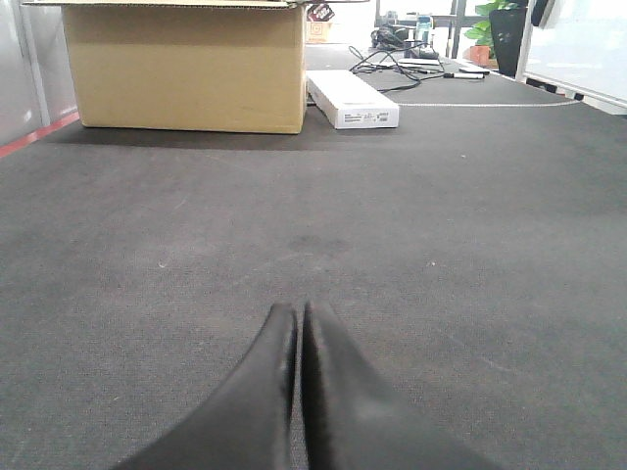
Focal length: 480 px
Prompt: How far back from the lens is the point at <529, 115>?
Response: 97.9 cm

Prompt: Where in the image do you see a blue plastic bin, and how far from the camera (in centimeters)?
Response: not in frame

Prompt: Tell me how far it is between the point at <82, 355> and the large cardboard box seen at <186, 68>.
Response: 70.1 cm

